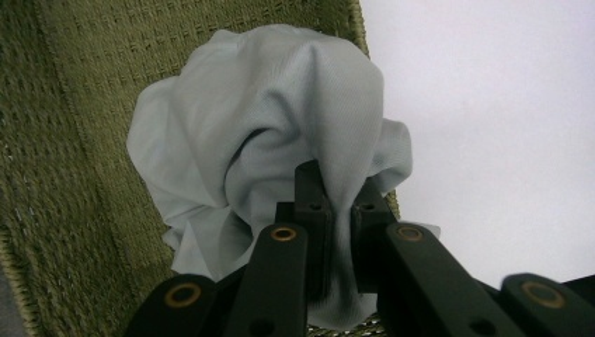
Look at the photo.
Work out how much farther the spot at (89,214) lies from the camera than the spot at (289,63) does. Give it in m. Roughly is fine. ~0.17 m
Work out how much farther the spot at (538,170) lies from the camera than the spot at (380,287) does. Give it in m. Roughly is fine. ~0.25 m
Work out how much farther the spot at (469,25) lies from the camera than the spot at (316,285) does. Give it in m. Roughly is fine. ~0.22 m
Let me know the depth of the spot at (115,169). Give it in m. Roughly is fine. ~0.29 m
Measure the spot at (89,214) to the spot at (469,25), straight line. Give it in m. Roughly is fine. ~0.40 m
